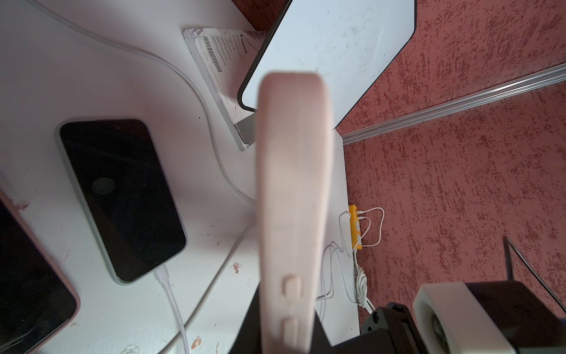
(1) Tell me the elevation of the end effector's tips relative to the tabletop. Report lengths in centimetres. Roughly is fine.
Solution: about 18 cm
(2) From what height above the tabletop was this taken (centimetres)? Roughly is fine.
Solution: about 25 cm
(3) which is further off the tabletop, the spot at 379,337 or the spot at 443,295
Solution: the spot at 443,295
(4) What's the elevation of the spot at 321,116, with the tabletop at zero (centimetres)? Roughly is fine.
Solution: about 23 cm
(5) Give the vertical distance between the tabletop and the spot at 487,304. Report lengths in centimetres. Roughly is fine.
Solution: about 26 cm
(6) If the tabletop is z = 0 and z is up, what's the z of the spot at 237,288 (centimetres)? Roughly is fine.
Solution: about 0 cm
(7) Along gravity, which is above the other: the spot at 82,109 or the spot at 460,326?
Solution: the spot at 460,326
